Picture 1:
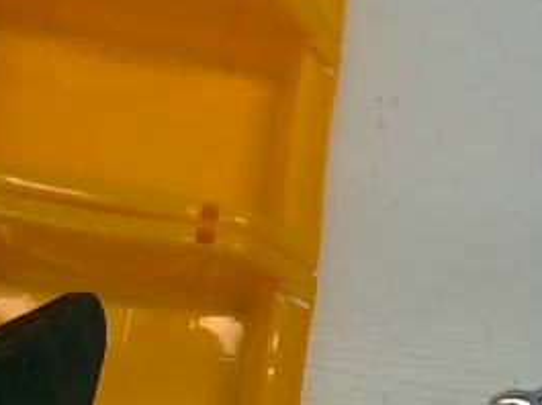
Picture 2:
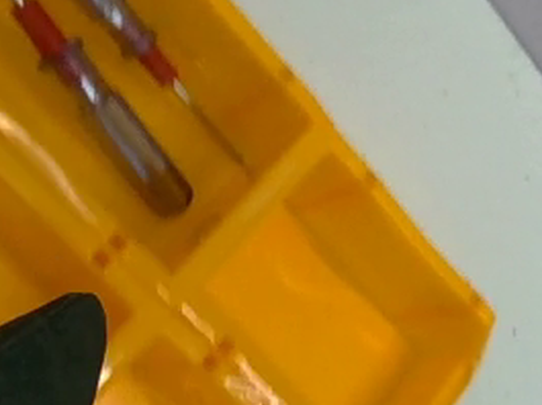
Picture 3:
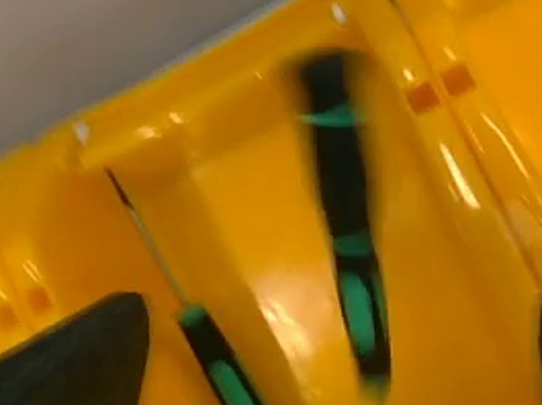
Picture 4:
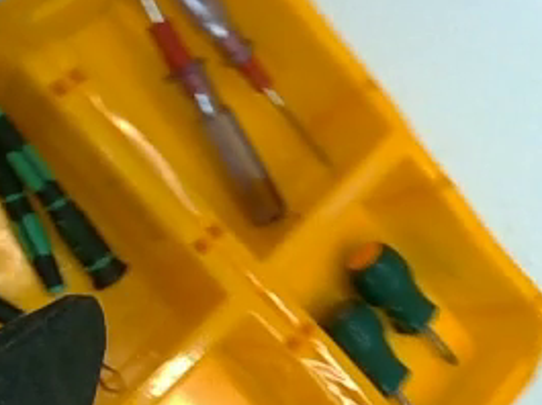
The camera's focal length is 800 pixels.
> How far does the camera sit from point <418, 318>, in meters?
0.451m.
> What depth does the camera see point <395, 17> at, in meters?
0.516m.
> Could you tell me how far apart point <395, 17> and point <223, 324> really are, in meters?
0.261m.
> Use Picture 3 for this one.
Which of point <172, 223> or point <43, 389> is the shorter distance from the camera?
Point <43, 389>.
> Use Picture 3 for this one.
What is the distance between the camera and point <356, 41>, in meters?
0.226m.
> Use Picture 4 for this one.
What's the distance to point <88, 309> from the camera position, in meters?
0.150m.
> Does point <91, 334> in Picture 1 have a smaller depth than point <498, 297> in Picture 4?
Yes.
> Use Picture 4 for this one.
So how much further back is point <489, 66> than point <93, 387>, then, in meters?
0.389m.
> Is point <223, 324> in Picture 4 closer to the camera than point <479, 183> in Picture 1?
Yes.
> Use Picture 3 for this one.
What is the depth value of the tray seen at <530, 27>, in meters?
0.250m.
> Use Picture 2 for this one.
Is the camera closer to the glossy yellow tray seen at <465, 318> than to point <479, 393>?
Yes.
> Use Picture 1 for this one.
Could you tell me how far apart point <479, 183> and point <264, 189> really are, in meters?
0.121m.
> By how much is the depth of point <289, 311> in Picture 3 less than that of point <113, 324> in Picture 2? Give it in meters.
0.053m.
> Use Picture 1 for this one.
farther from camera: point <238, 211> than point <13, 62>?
No.
